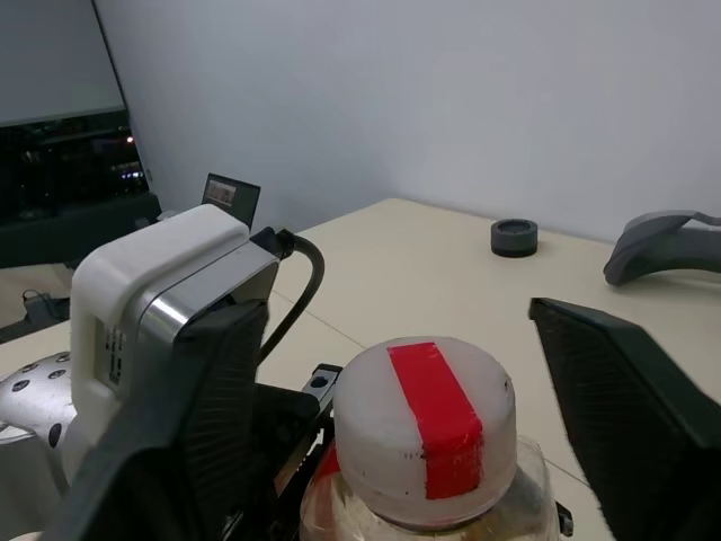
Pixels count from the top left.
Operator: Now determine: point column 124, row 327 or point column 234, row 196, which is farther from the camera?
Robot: point column 234, row 196
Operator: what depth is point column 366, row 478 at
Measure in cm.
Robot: 7.7
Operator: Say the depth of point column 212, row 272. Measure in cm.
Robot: 10.5
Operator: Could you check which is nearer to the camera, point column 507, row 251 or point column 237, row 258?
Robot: point column 237, row 258
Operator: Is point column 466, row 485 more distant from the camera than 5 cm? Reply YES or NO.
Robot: YES
